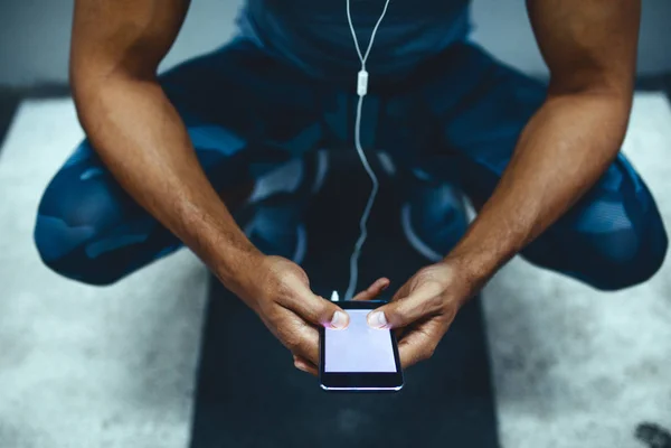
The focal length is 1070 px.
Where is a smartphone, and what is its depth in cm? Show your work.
Pixel: (359, 354)
Edges: (343, 301), (370, 390)
Size in pixels = √((370 − 343)² + (390 − 301)²) = 93 px
True size ≈ 8.5 cm
Depth = focal length × true size / size in pixels = 1070 × 8.5 / 93 = 97.8 cm
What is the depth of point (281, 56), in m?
1.194
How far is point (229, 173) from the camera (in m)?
1.176
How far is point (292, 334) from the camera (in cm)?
100.1
